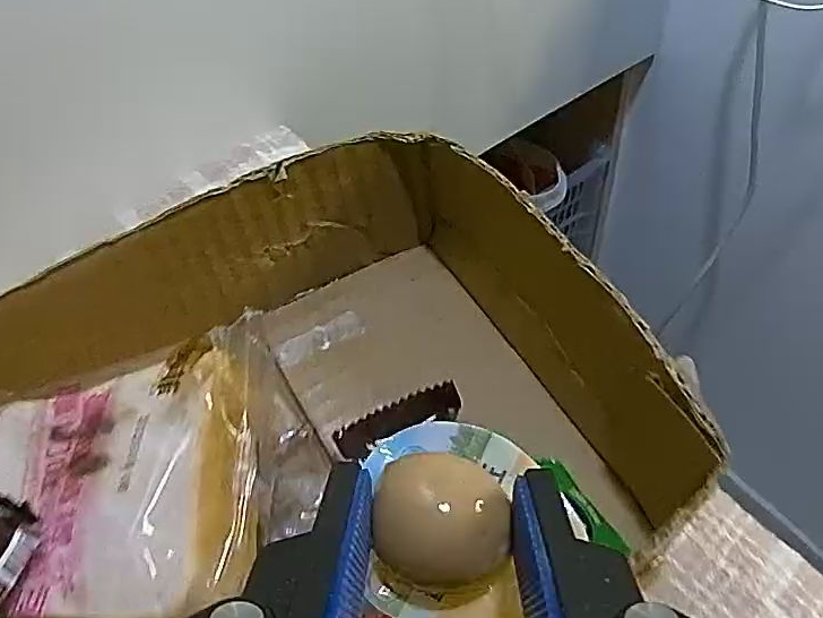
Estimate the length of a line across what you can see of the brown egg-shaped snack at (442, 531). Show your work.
Actual span ≈ 2.5 cm
Endpoints: (442, 452), (442, 591)
Span in pixels = 591 - 452 = 139 px
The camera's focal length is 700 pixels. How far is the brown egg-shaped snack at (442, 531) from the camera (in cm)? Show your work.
Depth = focal length × actual span / span in pixels = 700 × 2.5 / 139 = 12.6 cm
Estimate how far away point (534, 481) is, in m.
0.114
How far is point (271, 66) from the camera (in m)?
0.351
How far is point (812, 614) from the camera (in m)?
0.194
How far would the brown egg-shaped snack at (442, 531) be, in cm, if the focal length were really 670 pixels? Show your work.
Depth = focal length × actual span / span in pixels = 670 × 2.5 / 139 = 12.1 cm
